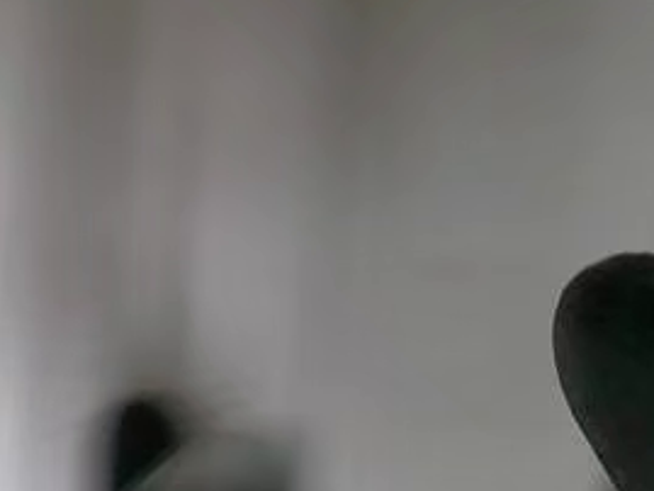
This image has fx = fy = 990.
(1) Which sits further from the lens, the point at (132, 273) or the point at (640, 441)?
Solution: the point at (132, 273)
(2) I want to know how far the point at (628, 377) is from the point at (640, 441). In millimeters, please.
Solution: 6 mm
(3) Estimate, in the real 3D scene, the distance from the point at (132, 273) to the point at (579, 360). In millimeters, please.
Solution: 533 mm
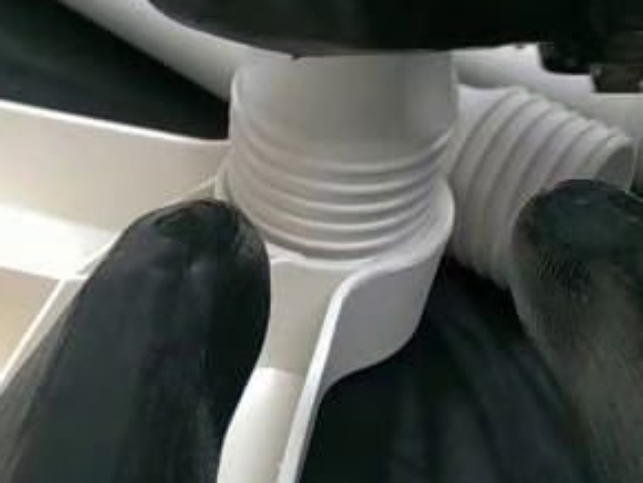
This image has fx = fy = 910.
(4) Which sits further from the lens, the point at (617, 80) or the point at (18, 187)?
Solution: the point at (18, 187)
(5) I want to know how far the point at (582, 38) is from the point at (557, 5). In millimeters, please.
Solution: 8 mm
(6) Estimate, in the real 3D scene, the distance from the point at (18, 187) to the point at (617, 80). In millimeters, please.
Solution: 165 mm
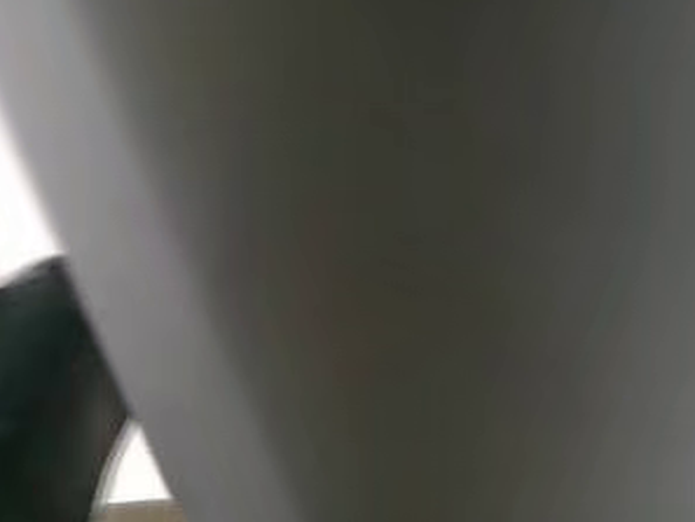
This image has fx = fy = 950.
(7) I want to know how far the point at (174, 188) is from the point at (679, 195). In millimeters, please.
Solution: 28 mm
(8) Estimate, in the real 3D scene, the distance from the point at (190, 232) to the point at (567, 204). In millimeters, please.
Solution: 21 mm
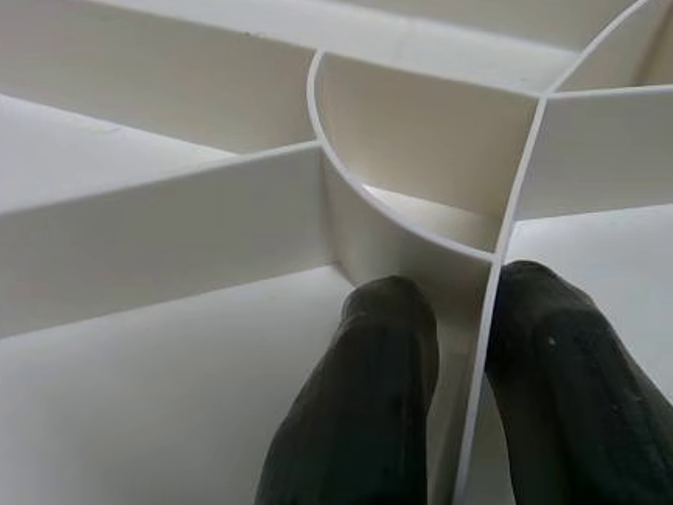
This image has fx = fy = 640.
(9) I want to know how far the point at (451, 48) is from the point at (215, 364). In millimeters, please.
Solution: 91 mm
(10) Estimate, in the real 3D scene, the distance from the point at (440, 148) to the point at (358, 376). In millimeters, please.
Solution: 56 mm
